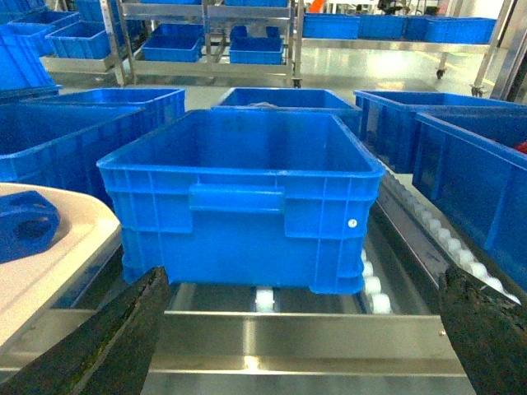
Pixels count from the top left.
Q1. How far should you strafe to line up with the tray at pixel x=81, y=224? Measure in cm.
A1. Compared with the fingertips, the tray at pixel x=81, y=224 sits off to the side by 19.5 cm to the left.

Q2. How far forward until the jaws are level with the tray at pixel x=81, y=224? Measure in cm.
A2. Looking down the gripper's axis, the fingertips are behind the tray at pixel x=81, y=224 by 18.5 cm.

